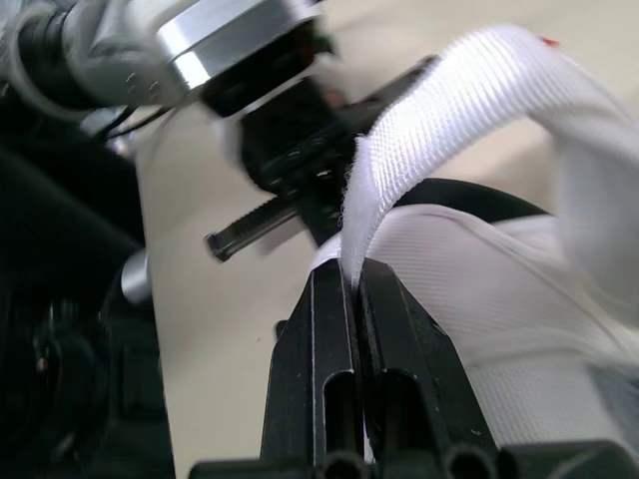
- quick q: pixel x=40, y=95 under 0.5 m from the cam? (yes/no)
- yes
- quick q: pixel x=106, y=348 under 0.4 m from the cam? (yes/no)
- yes
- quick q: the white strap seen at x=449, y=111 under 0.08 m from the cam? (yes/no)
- yes
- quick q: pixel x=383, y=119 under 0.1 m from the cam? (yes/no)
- yes
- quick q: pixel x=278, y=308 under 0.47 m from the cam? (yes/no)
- yes
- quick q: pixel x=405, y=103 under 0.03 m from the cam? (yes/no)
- no
